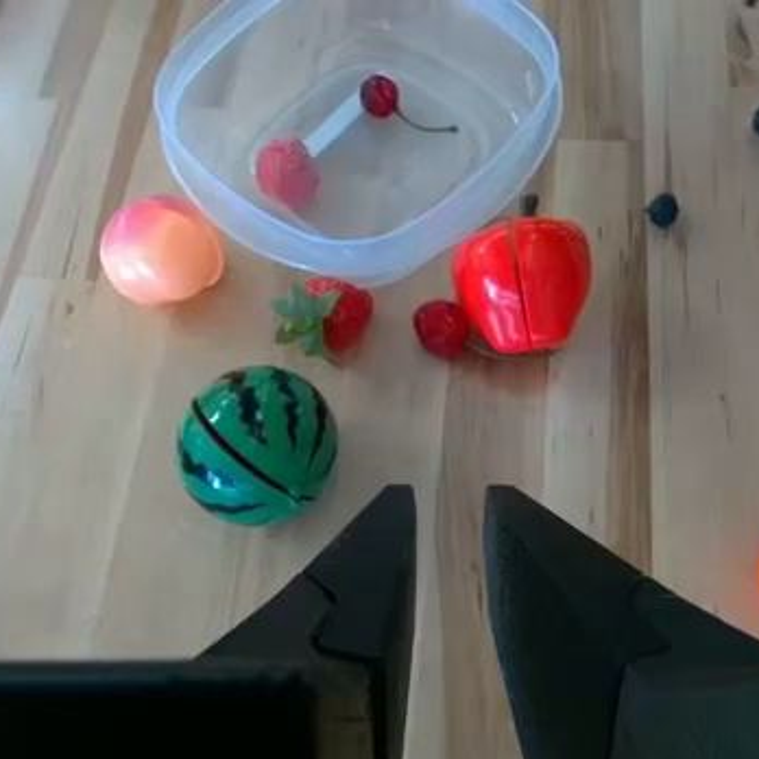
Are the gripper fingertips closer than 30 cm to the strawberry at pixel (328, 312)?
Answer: Yep.
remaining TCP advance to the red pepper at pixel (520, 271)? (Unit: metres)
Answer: 0.19 m.
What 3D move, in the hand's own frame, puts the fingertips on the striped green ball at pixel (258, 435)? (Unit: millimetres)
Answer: Left: 60 mm, down: 42 mm, forward: 135 mm.
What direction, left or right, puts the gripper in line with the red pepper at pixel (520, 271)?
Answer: Right.
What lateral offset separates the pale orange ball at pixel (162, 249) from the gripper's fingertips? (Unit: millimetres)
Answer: Left: 115 mm.
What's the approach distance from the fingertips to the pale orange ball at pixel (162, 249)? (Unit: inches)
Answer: 9 in.
